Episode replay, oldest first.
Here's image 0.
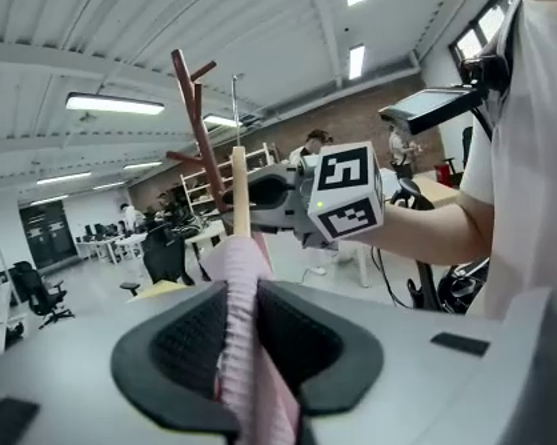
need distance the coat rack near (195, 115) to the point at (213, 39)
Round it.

2.3 metres

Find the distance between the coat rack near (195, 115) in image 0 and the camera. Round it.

0.5 metres

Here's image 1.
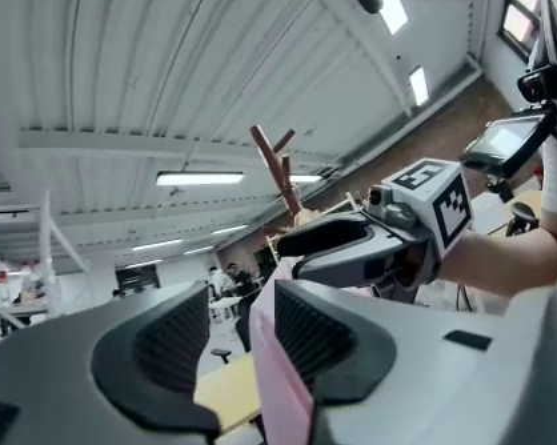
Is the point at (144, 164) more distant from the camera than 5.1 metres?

Nope

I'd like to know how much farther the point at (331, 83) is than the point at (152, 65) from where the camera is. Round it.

1.1 metres

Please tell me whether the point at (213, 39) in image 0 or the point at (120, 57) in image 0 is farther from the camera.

The point at (213, 39) in image 0

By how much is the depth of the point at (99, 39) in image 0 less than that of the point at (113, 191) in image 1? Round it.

1.4 metres

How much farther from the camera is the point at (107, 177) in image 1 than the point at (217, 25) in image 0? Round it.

0.5 metres

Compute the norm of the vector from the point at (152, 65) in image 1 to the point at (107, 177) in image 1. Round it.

1.7 metres

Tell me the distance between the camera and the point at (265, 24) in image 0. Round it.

1.8 metres

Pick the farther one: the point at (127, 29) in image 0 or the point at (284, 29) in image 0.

The point at (284, 29) in image 0

